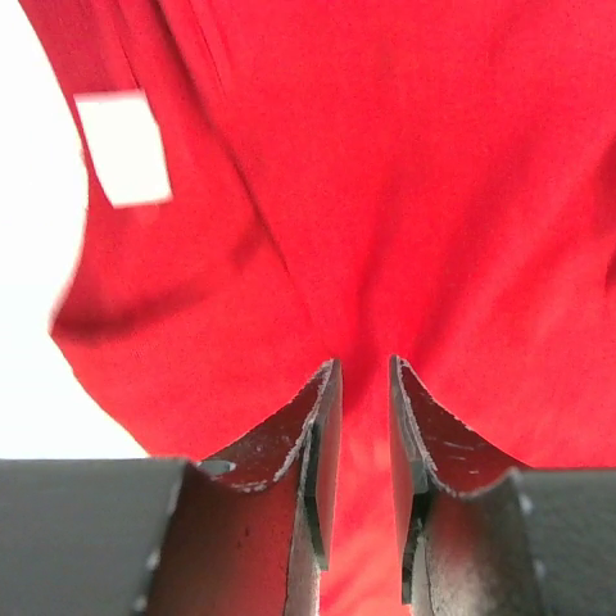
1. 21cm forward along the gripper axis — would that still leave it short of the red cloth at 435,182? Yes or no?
no
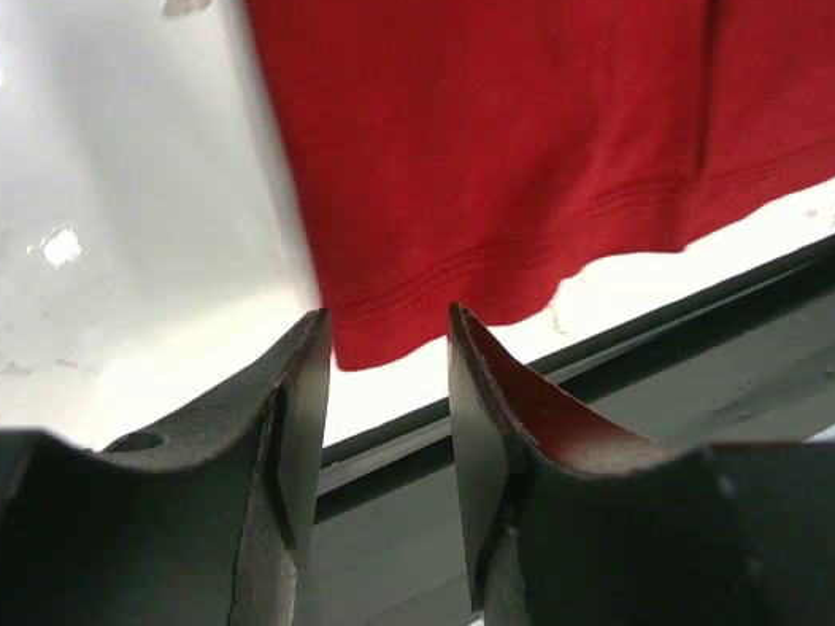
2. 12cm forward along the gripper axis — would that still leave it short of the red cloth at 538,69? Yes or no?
no
